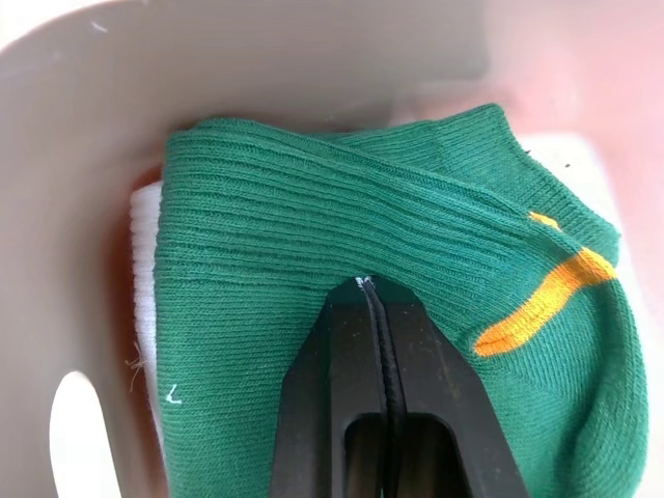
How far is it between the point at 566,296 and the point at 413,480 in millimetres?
70

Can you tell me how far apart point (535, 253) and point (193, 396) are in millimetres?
87

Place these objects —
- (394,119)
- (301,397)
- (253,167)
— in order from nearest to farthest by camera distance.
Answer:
(301,397) < (253,167) < (394,119)

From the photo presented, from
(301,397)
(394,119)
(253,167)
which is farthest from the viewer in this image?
(394,119)

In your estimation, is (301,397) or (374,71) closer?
(301,397)

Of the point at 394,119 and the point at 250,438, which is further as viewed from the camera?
the point at 394,119

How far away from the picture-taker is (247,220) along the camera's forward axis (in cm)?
8.6

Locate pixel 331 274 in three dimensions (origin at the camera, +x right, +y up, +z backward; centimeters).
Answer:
(0.0, -0.7, -9.5)

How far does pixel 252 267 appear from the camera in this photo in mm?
88

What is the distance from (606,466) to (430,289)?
62mm

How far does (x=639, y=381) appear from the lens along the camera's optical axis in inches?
3.99

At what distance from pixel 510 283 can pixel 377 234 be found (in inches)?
1.46

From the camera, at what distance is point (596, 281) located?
0.345 ft

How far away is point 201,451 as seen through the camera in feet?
0.28

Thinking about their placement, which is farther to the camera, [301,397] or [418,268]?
[418,268]

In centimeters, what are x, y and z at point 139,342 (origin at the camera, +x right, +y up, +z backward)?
(-4.7, -2.4, -10.0)

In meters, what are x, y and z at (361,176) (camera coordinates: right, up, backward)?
(0.007, 0.016, -0.092)

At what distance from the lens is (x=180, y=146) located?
8.5cm

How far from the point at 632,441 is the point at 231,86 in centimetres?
12.6

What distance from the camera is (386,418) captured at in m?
0.06

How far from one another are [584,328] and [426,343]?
63 mm

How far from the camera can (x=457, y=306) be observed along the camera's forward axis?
10.0cm

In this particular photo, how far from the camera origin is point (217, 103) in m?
0.08
